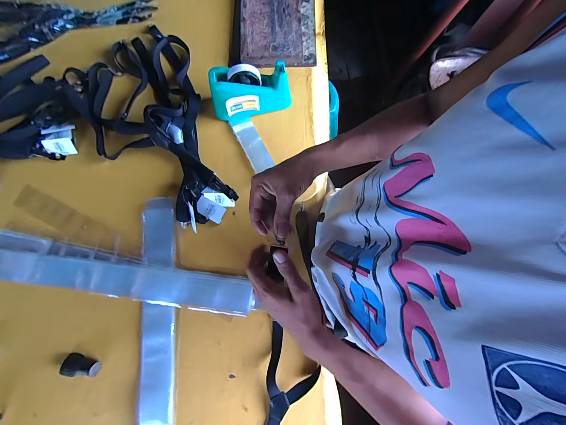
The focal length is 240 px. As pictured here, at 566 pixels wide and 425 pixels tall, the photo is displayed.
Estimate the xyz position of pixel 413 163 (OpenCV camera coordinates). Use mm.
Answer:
(123, -46, 230)

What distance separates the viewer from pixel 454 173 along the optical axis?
190 millimetres

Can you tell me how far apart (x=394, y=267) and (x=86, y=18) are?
106.0cm

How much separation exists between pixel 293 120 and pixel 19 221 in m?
0.747

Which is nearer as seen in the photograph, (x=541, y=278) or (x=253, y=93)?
(x=541, y=278)

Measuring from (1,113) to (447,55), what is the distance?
1.576 m

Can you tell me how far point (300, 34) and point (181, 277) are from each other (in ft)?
2.359

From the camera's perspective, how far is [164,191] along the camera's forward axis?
0.615 meters

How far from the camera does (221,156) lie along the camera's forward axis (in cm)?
64.4

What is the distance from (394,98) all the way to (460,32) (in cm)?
39.2

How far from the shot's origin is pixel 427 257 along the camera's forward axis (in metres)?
0.206

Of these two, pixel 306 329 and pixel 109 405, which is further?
pixel 109 405

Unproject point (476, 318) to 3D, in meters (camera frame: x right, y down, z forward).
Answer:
(0.130, 0.072, 0.164)

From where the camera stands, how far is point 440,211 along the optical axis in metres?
0.201

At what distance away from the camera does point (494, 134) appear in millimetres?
171

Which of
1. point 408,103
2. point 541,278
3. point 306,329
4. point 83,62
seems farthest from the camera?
point 83,62

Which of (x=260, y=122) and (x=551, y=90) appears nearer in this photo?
(x=551, y=90)

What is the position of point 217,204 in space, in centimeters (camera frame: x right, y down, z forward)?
(-15.5, -1.9, 57.5)

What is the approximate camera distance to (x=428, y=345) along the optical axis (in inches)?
7.56

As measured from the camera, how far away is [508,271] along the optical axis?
150mm

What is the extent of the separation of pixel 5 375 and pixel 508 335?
857 mm

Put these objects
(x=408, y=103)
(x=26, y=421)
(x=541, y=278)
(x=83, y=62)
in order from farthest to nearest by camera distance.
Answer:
(x=83, y=62) > (x=26, y=421) > (x=408, y=103) > (x=541, y=278)

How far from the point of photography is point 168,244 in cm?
58.9
